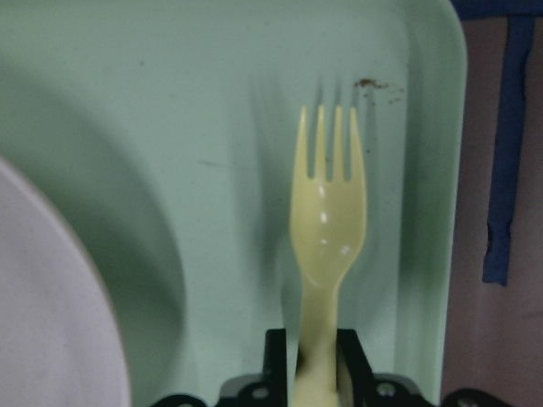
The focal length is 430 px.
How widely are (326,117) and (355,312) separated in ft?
0.249

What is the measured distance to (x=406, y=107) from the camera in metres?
0.149

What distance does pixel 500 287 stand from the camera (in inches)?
6.64

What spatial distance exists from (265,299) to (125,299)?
0.171 feet

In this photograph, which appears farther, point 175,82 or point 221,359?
point 221,359

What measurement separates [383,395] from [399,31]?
0.370 feet

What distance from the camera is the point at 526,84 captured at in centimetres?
15.1

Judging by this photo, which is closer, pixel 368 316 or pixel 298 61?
pixel 298 61

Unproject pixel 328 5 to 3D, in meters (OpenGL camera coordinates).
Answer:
(0.019, 0.064, -0.139)

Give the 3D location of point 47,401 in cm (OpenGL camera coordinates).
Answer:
(-8.6, -7.7, -16.6)

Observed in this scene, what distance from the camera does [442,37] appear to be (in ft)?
0.455

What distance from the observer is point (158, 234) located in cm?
15.4

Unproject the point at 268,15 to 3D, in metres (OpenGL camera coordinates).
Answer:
(-0.001, 0.061, -0.139)

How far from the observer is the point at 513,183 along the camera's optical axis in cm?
16.0

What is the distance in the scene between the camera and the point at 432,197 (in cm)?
15.6

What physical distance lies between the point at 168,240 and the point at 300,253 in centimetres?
4.8

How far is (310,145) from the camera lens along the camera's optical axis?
0.489ft

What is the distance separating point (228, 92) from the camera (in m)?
0.144

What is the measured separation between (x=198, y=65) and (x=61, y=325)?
106 millimetres

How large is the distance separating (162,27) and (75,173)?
0.188 feet
